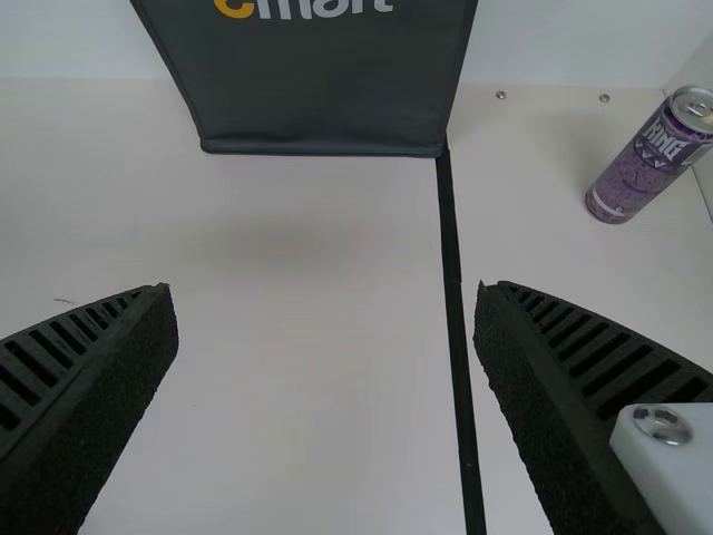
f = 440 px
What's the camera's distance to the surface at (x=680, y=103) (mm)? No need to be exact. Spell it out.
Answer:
three hundred seventy-eight millimetres
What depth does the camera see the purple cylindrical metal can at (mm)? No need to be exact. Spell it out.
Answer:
four hundred fifteen millimetres
